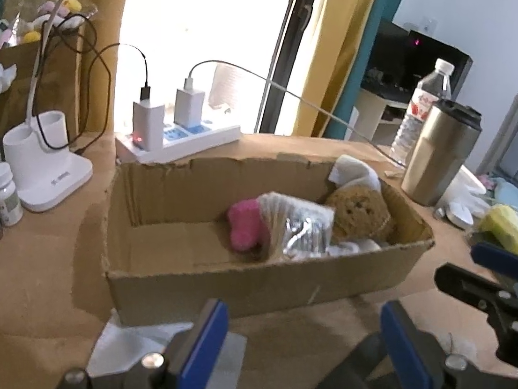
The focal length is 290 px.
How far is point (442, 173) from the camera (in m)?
0.387
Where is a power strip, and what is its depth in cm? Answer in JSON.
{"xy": [176, 141], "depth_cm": 33.5}
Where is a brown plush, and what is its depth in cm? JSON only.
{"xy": [360, 211], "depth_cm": 27.4}
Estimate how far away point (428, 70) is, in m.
1.473
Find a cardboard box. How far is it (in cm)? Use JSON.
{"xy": [266, 277], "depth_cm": 17.2}
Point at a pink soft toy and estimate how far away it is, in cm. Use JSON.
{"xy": [245, 225], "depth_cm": 25.1}
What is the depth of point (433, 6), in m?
1.399
